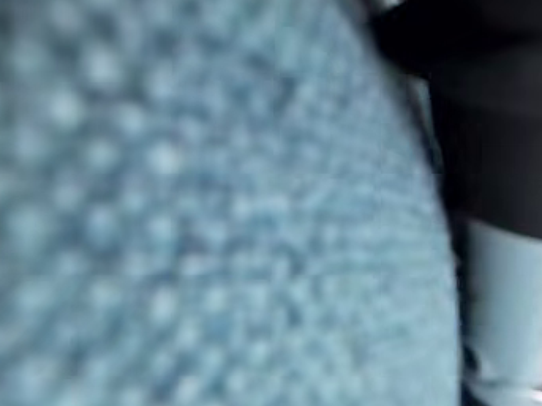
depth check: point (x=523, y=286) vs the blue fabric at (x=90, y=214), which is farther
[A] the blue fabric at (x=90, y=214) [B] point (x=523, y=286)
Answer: B
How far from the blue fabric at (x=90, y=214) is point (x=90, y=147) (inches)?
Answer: 0.2 inches
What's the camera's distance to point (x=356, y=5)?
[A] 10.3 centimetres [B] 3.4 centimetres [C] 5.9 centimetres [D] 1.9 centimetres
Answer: C
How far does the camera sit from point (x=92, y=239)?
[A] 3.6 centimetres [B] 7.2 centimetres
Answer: A
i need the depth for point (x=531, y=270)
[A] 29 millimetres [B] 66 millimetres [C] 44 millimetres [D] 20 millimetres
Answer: B
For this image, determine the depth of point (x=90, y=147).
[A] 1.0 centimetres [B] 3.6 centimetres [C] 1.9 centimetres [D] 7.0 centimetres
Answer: B
